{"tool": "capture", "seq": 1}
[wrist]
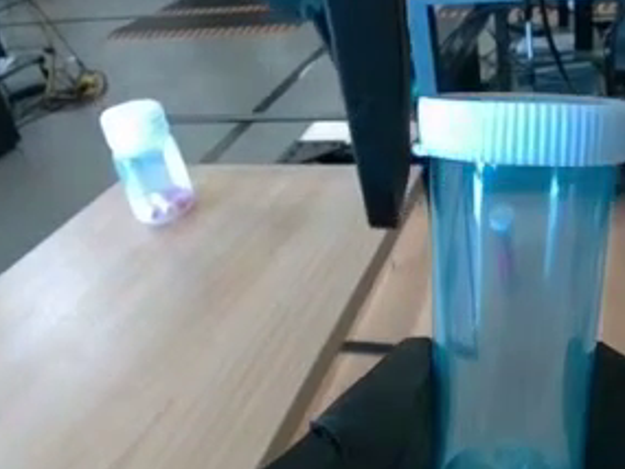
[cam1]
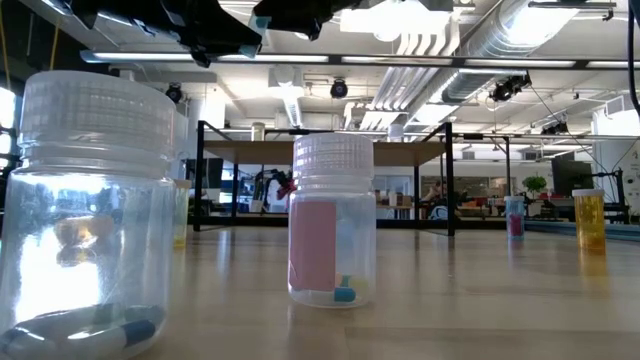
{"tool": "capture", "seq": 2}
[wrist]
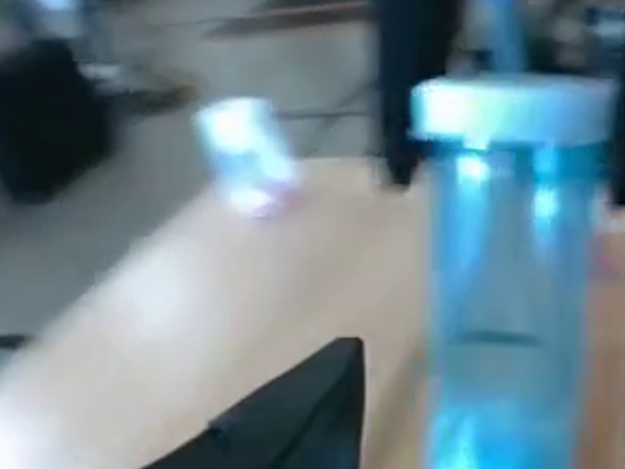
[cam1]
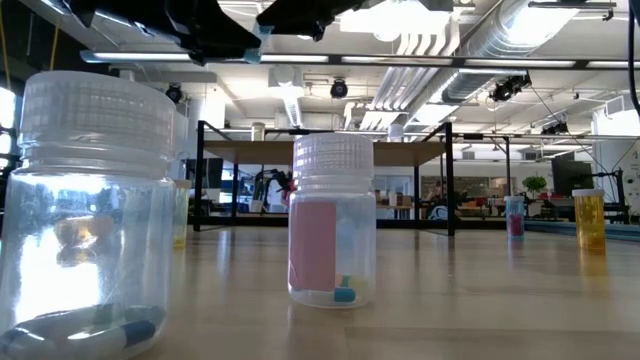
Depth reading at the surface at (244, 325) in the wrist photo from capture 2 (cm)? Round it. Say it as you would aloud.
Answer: thirty-four centimetres
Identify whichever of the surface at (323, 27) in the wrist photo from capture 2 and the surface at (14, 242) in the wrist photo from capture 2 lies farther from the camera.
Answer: the surface at (323, 27) in the wrist photo from capture 2
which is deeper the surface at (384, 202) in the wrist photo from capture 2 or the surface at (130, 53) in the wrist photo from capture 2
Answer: the surface at (130, 53) in the wrist photo from capture 2
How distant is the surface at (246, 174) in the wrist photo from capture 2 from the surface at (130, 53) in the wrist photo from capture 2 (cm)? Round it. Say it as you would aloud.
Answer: four hundred thirty-four centimetres
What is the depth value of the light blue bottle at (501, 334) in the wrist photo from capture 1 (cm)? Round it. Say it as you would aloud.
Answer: nine centimetres
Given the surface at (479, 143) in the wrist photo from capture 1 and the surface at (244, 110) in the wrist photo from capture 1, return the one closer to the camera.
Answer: the surface at (479, 143) in the wrist photo from capture 1
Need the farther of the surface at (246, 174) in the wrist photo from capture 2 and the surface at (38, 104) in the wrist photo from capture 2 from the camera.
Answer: the surface at (38, 104) in the wrist photo from capture 2
